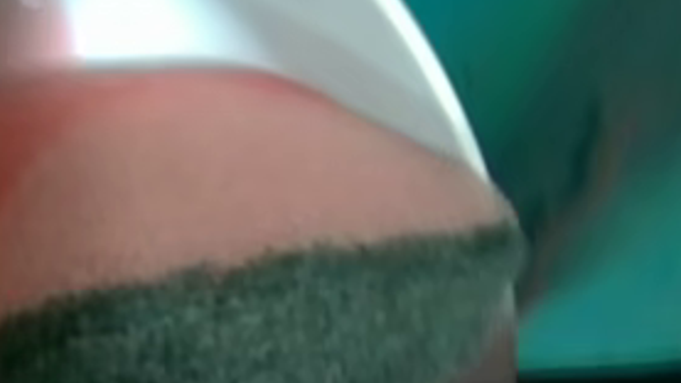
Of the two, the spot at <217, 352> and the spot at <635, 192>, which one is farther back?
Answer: spot at <635, 192>
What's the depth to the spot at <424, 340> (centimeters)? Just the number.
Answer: 9.5
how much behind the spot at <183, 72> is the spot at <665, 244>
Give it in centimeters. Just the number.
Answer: 6.0
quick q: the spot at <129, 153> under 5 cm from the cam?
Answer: no
